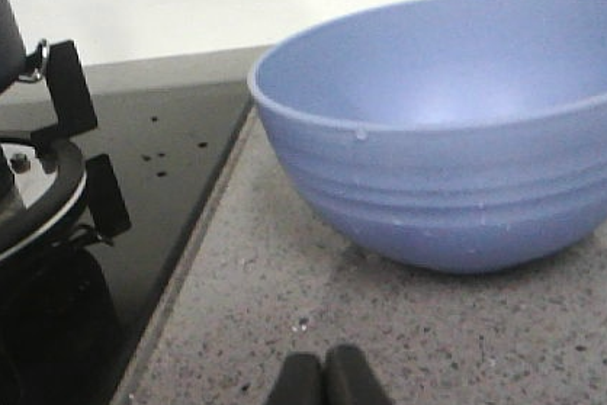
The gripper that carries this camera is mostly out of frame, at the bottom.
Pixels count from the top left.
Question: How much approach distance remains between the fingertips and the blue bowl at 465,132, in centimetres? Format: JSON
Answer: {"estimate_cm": 8.2}

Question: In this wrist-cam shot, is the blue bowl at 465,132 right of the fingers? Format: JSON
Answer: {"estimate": true}

